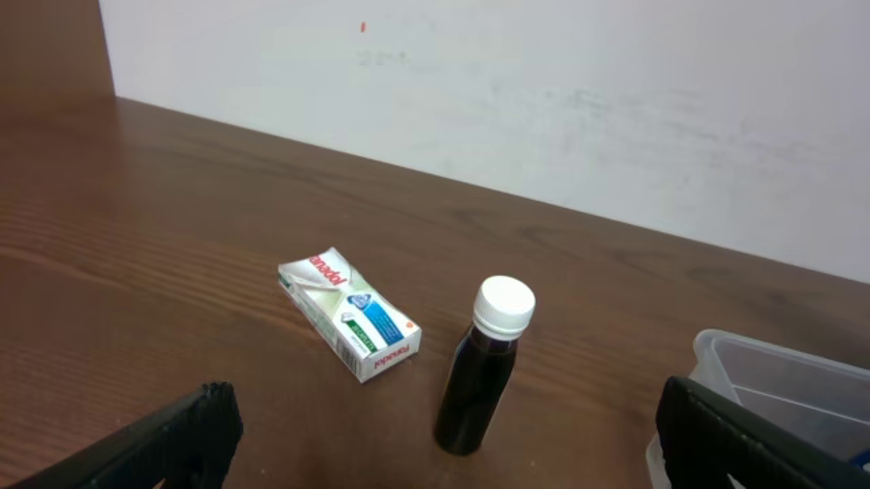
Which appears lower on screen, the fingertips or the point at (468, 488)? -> the point at (468, 488)
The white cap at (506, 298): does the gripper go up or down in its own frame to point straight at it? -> down
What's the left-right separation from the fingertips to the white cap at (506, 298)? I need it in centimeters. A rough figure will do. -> right by 3
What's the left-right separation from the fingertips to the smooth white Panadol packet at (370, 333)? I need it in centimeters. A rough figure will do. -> left by 4
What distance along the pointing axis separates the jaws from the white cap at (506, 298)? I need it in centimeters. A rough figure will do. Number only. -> 12
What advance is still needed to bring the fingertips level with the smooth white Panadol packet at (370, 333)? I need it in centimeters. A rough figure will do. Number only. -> 17
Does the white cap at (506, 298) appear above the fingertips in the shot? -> yes
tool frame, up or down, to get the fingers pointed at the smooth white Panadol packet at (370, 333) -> down
